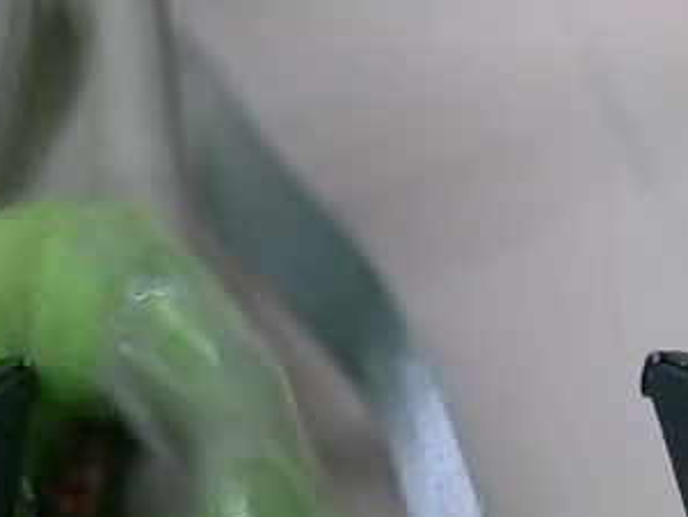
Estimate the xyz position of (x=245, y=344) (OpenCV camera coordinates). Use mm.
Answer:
(-11, 9, 97)

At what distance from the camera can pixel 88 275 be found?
9.9cm

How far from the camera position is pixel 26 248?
10.3cm

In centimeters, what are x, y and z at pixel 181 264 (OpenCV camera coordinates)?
(-1.8, 0.1, 10.0)

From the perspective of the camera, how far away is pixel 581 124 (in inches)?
14.24

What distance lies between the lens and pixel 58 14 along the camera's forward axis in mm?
162

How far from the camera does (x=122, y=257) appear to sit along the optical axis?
9.9 cm

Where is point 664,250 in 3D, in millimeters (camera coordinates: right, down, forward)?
(114, -2, 337)

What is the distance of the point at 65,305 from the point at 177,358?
0.015 m

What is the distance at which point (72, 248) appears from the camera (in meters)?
0.102

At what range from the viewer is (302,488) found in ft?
0.306

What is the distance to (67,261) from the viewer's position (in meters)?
0.100

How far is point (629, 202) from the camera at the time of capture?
34.6 centimetres
